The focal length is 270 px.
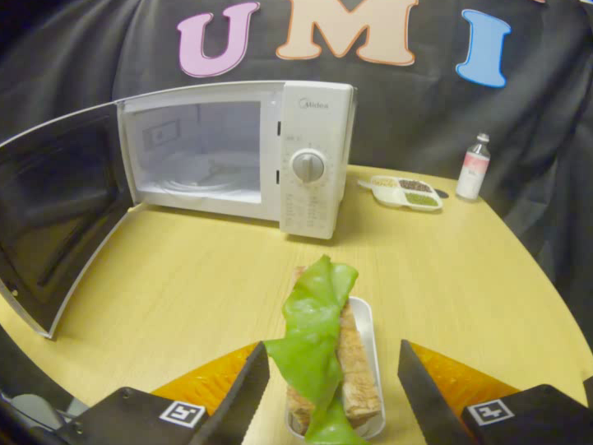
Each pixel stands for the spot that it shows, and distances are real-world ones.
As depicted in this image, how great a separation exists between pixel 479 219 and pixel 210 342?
0.603 metres

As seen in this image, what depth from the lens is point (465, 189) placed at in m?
0.560

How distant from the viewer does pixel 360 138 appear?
69.6 cm

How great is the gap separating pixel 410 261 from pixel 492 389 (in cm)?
33.6

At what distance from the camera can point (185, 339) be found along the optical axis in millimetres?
263

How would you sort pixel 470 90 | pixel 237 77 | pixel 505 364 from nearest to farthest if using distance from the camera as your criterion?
1. pixel 505 364
2. pixel 470 90
3. pixel 237 77

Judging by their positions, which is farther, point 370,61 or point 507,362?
point 370,61

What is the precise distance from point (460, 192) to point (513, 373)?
52.0 centimetres

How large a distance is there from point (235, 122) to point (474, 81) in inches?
25.36

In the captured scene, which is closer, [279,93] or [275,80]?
[279,93]

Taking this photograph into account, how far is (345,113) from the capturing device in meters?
0.294

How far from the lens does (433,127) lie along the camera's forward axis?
0.623m

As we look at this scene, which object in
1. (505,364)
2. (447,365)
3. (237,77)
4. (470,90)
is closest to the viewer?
(447,365)

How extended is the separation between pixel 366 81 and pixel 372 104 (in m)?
0.078

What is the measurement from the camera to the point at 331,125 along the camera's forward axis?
30.5cm

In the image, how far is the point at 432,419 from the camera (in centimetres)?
6.8

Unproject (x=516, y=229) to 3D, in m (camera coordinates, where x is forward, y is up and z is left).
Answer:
(0.709, -0.018, -0.782)

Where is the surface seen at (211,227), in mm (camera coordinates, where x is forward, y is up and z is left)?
(465, -9, 155)

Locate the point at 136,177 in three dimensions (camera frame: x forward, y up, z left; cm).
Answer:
(46.2, 10.8, 33.2)

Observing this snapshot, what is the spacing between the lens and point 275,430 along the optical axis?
17.3cm

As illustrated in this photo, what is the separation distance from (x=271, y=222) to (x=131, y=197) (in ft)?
1.058

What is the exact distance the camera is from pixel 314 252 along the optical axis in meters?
0.411
